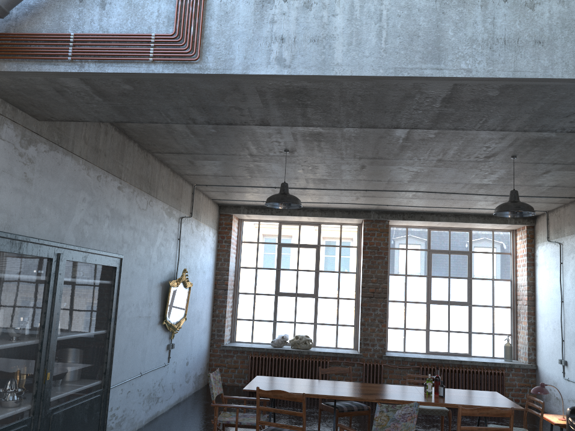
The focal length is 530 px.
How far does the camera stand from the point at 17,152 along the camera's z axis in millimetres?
4536

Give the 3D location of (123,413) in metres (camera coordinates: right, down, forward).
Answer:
(-2.15, 2.60, 7.01)

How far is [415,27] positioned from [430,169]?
4.49 metres

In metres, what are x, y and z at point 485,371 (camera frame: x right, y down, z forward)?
(4.01, 3.16, 10.76)

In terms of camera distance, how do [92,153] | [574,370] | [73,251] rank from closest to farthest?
[73,251] < [92,153] < [574,370]

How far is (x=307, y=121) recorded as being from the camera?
4.45 m

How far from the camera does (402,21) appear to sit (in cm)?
350

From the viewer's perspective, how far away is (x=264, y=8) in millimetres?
3606

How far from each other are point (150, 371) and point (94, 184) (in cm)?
326

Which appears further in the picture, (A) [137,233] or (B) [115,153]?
(A) [137,233]

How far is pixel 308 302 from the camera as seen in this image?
12.3 meters

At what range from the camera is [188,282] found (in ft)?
30.7

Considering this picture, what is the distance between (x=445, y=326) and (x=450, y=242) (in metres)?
1.89

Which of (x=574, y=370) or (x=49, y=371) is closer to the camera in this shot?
(x=49, y=371)

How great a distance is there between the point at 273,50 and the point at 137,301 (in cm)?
484

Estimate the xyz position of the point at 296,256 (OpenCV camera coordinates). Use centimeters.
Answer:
(20, 96, 1249)

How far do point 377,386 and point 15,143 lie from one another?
493 centimetres

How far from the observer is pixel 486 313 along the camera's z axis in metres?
11.9

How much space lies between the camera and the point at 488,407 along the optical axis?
527 centimetres

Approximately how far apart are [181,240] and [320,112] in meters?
5.58

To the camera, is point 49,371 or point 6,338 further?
point 49,371

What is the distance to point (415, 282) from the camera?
478 inches

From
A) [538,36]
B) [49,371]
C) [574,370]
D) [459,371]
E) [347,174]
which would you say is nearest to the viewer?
[538,36]
